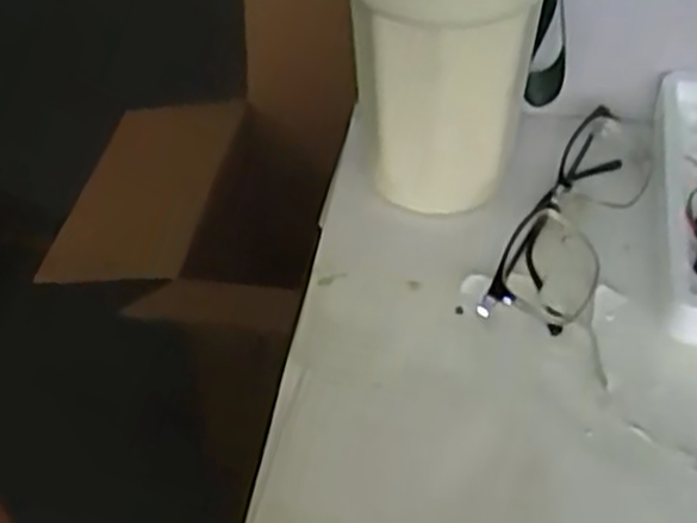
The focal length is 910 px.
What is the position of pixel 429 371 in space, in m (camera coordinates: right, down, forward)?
(0.032, 0.044, 0.365)

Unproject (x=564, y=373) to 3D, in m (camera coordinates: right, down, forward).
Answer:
(0.086, 0.045, 0.369)

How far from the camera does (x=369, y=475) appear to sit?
340 mm

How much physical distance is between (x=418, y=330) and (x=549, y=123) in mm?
170

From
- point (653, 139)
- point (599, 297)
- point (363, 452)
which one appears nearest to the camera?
point (363, 452)

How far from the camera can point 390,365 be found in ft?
1.20

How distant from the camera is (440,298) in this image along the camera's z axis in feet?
1.30

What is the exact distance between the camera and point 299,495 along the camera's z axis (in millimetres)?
336

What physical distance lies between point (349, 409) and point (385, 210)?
4.76 inches

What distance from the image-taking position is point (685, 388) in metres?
0.36

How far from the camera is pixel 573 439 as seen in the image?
1.141ft

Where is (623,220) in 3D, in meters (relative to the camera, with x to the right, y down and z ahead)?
(0.125, -0.018, 0.421)

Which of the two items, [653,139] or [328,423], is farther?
[653,139]

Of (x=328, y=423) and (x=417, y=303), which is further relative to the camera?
(x=417, y=303)

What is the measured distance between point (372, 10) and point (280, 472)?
0.18 m

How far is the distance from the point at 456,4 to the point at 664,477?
0.630 ft

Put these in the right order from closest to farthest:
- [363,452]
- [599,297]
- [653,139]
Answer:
[363,452]
[599,297]
[653,139]

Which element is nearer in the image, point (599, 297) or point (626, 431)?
point (626, 431)

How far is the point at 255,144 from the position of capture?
1028 mm

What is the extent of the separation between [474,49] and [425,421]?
0.499 ft

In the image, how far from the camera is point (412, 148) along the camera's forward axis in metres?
0.47

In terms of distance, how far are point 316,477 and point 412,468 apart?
0.118 ft

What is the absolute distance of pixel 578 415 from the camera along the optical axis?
35.5cm
